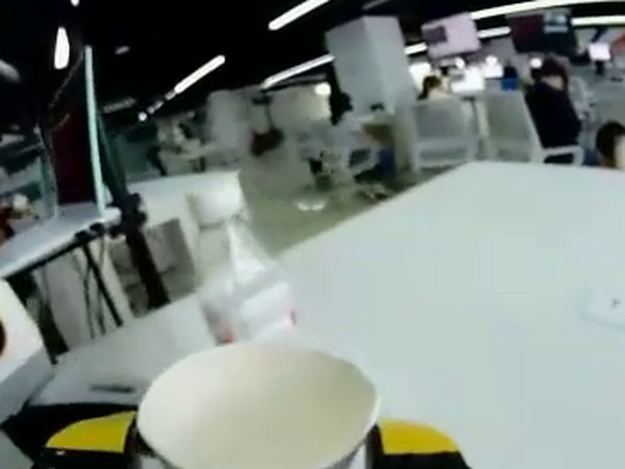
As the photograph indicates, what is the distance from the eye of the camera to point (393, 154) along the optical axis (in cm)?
347.6

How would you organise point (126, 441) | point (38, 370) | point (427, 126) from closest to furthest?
1. point (126, 441)
2. point (38, 370)
3. point (427, 126)

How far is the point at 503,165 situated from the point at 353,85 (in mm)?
5164

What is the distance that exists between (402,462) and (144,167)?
574.6cm

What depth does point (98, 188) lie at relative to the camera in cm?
43.2

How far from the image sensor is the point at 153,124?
511.2 centimetres

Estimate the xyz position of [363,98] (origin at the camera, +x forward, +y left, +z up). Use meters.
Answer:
(5.485, -0.840, 2.079)

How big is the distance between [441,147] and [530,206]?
2.227m

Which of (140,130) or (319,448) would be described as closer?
(319,448)

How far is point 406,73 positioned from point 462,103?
332.6 centimetres

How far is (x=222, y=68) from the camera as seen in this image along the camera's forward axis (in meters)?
5.428

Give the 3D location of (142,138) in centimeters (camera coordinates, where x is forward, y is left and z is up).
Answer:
(504.9, 247.0, 146.5)

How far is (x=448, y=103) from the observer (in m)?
2.493

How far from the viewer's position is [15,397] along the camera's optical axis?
0.116 m

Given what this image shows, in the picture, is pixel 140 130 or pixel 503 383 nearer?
pixel 503 383

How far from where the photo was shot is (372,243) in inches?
22.02

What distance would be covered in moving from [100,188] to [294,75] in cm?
581.5

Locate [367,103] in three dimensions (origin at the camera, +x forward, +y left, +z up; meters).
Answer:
(5.480, -0.888, 1.989)

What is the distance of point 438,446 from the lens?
0.256 ft

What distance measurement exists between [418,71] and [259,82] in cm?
252.4

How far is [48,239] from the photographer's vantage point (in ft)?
1.383

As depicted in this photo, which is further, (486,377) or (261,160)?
(261,160)

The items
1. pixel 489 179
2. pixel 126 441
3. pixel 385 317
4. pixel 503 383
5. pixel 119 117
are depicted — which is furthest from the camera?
pixel 119 117
